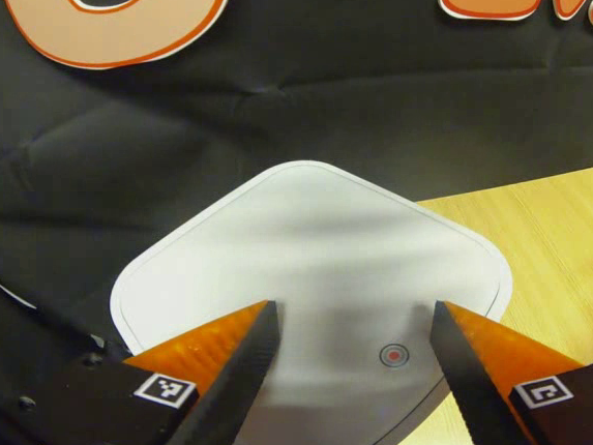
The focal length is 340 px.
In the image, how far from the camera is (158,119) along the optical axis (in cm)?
34.5

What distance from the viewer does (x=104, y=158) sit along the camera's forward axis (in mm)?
378

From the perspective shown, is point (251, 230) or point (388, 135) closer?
point (251, 230)

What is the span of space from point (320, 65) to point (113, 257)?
1.769 feet

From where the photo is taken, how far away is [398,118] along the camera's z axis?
1.159ft

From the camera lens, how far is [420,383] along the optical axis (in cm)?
14.9

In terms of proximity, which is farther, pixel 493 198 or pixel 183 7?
pixel 493 198

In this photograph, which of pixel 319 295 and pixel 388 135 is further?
pixel 388 135

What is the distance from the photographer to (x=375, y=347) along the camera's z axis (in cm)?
16.8

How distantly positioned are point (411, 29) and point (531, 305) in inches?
18.72

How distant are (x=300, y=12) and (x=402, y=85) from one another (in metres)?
0.141

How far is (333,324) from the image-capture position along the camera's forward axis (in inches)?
7.12

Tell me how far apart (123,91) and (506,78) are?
0.439 metres

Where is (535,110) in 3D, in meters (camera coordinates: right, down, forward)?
(0.327, -0.168, 0.346)

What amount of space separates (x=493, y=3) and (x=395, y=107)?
0.561 feet

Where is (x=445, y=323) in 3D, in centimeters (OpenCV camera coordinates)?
(6.6, 5.5, 13.6)

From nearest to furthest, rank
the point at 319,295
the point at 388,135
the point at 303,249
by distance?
the point at 319,295 → the point at 303,249 → the point at 388,135

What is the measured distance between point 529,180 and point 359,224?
1.742 feet

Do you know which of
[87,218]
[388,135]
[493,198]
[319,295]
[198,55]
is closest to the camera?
[319,295]

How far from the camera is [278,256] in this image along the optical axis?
0.220 meters

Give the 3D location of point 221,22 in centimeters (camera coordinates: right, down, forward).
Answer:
(-7.3, -18.9, 23.2)

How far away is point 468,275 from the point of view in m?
0.186

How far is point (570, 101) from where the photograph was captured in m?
0.329
